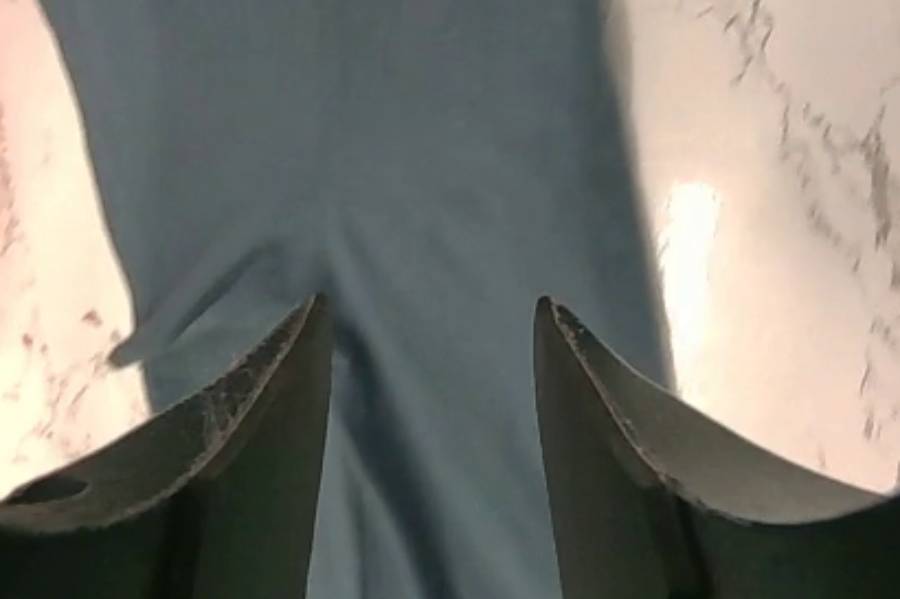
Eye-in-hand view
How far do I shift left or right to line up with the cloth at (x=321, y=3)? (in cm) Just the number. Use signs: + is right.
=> -3.9
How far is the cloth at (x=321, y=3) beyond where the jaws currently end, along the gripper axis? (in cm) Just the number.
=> 17.1
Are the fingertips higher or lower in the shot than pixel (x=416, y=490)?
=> higher
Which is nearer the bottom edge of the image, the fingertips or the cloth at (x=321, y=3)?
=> the fingertips
